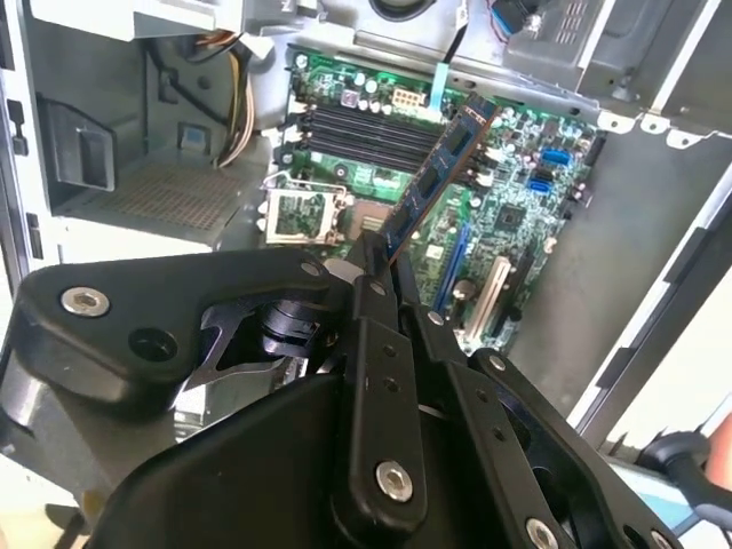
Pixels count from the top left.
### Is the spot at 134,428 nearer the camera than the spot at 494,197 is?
Yes.

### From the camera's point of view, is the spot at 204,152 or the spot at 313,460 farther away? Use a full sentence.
Seen from the camera, of the spot at 313,460 and the spot at 204,152 the further one is the spot at 204,152.

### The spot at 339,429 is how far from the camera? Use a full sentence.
From where the picture was taken, the spot at 339,429 is about 3 inches away.

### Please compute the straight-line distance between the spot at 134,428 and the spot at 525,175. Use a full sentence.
Between the spot at 134,428 and the spot at 525,175, the distance is 14 inches.

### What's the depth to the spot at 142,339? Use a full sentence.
In this image, the depth of the spot at 142,339 is roughly 3 inches.

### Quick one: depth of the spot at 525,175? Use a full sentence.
The camera is separated from the spot at 525,175 by 14 inches.

